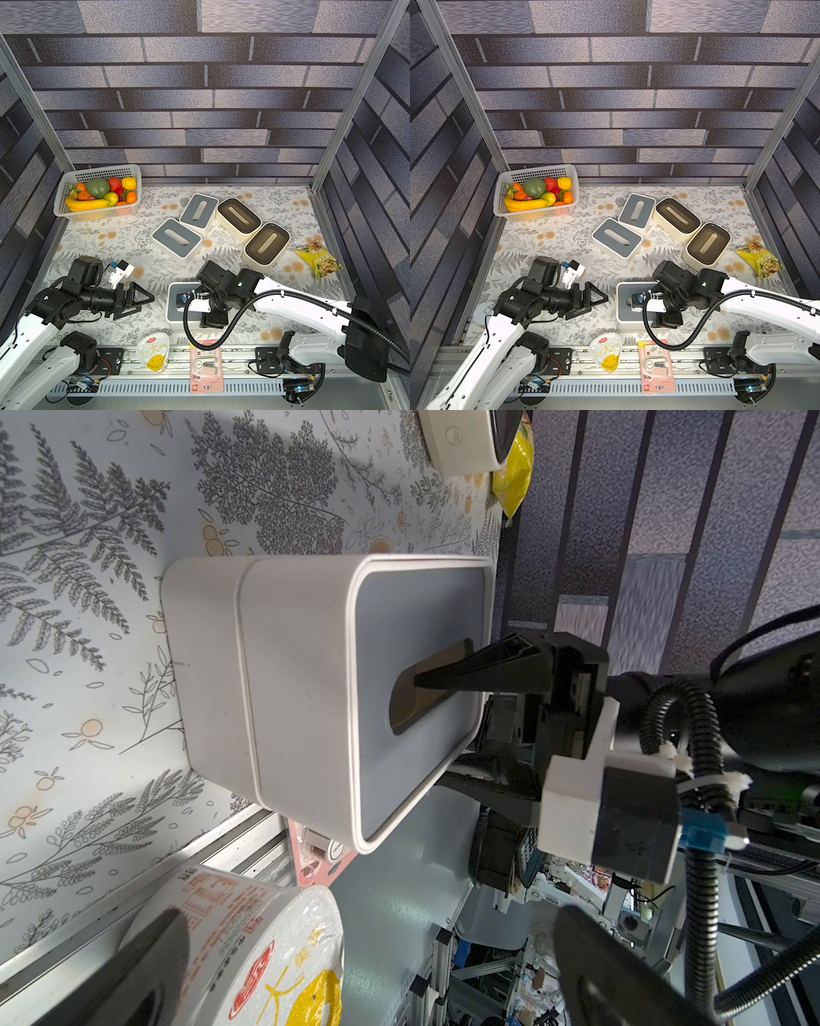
Question: Is the closest approach of the TCP's axis to the white tissue box at column 300, row 701 within 1 centimeter? True or false?
Answer: False

